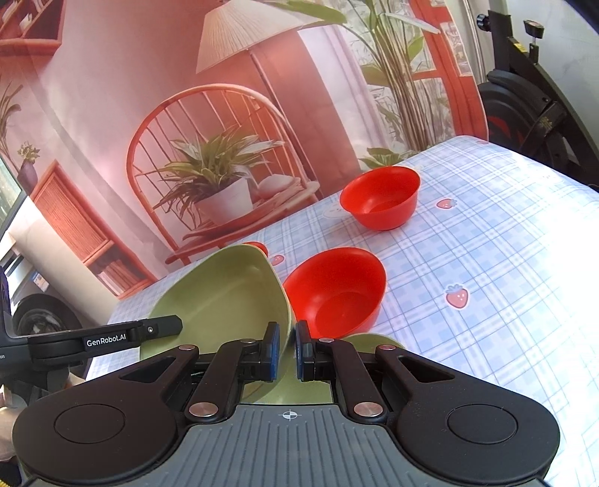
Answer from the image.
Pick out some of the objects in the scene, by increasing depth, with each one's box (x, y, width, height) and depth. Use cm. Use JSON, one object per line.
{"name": "red bowl", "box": [283, 247, 103, 92], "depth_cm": 31.7}
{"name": "red bowl", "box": [340, 166, 80, 64], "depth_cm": 39.8}

